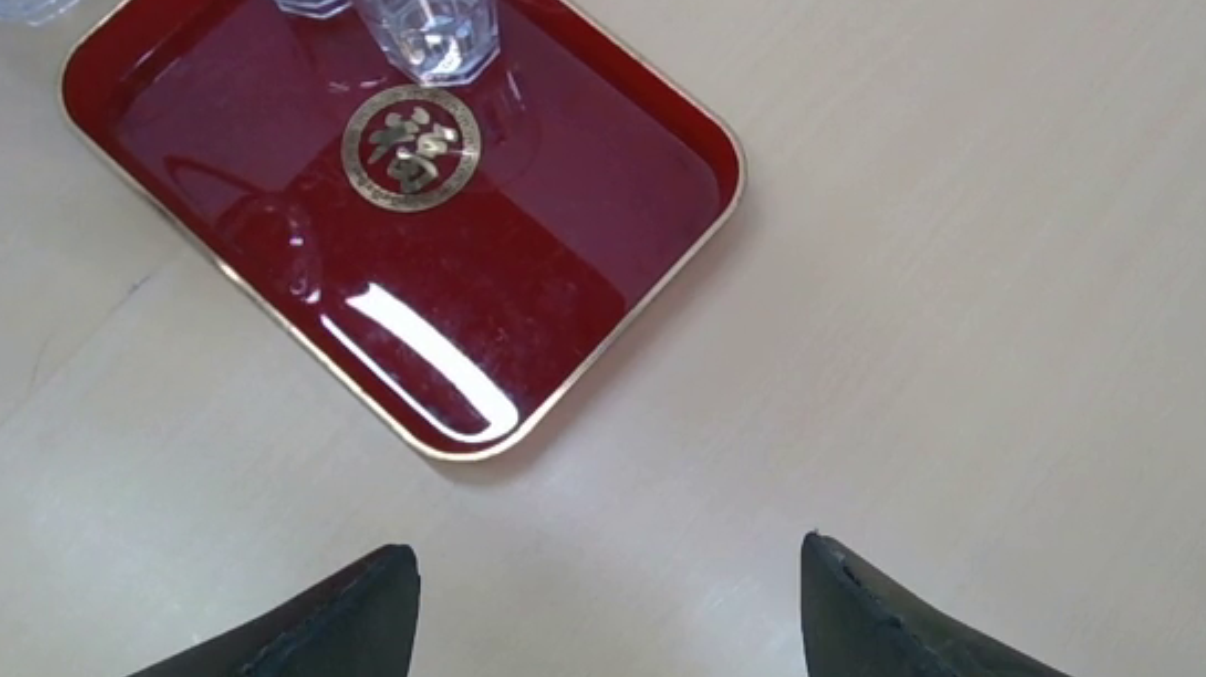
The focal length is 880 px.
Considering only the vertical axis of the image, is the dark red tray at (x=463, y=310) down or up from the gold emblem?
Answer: Down.
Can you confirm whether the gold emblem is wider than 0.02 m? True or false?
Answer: True.
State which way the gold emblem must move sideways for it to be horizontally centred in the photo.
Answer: Right.
